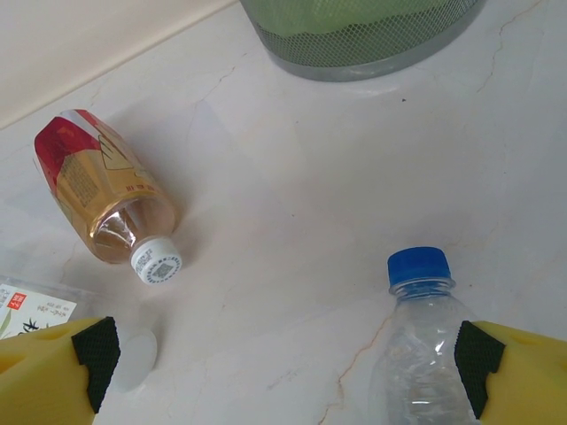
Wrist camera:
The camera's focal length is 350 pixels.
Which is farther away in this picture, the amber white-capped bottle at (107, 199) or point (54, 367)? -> amber white-capped bottle at (107, 199)
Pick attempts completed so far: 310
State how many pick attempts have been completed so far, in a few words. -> 310 pick attempts
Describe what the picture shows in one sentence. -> Two plastic bottles, a mesh container with something green inside, a printed packet and a round white object are on a pale marble-look surface, with yellow and black gripper fingers at the lower edges.
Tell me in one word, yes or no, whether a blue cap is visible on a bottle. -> Yes
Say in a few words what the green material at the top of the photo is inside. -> a mesh container
